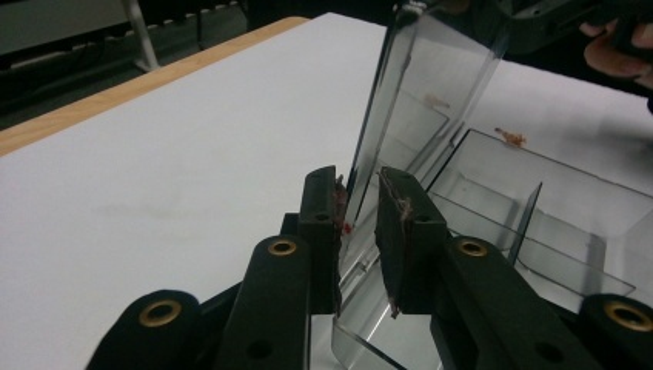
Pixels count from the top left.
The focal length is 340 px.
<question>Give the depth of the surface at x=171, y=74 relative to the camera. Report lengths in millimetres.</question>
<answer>~406 mm.</answer>
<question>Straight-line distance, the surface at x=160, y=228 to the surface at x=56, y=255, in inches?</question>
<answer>~2.5 in.</answer>
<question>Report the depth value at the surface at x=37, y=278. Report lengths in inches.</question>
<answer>~7.8 in.</answer>
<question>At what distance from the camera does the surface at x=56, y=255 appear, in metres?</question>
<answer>~0.209 m.</answer>
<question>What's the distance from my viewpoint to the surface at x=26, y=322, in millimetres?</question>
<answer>~180 mm.</answer>
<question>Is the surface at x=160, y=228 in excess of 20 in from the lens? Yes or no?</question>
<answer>No.</answer>
